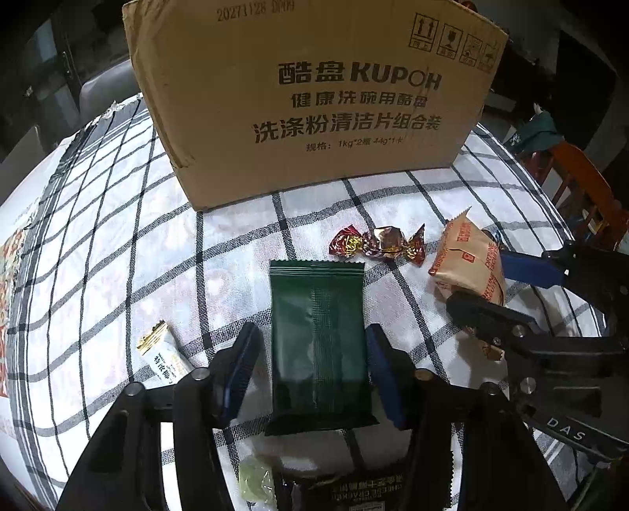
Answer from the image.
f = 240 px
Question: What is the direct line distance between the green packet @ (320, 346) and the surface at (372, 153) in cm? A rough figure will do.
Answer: 13

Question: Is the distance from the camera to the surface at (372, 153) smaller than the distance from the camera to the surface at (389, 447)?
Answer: no

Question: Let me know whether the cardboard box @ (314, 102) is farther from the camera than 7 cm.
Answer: yes

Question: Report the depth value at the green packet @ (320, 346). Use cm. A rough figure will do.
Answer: 11

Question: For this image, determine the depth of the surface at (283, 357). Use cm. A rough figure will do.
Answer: 11

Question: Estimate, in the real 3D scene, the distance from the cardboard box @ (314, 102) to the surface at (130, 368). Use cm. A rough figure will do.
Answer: 19

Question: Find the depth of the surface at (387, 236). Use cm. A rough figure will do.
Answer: 13

